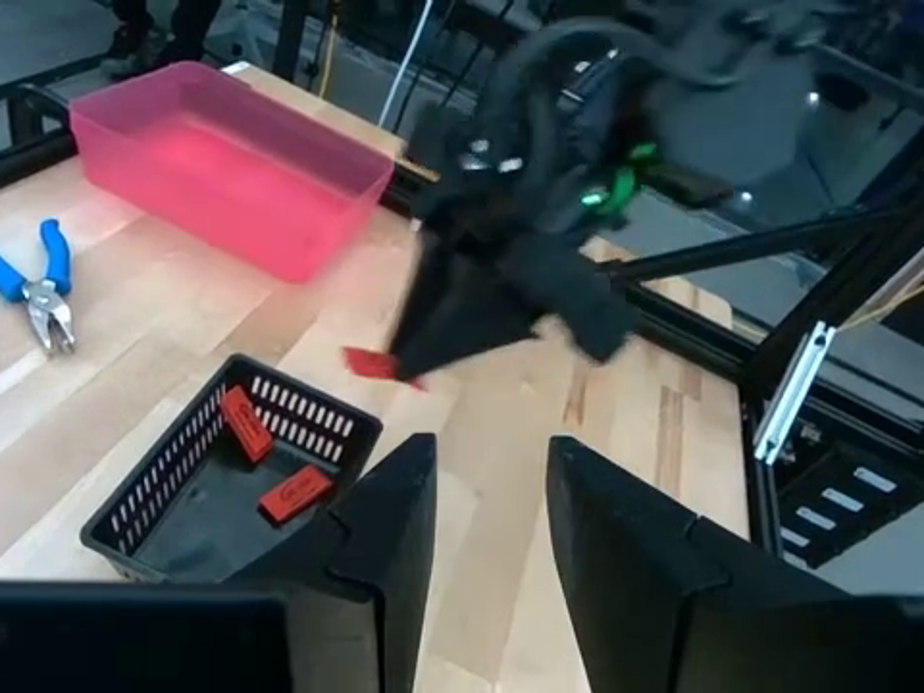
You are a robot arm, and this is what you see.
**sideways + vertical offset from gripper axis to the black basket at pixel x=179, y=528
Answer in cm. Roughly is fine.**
17 centimeters to the left / 18 centimeters down

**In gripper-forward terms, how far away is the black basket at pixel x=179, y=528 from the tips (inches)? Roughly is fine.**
9 inches

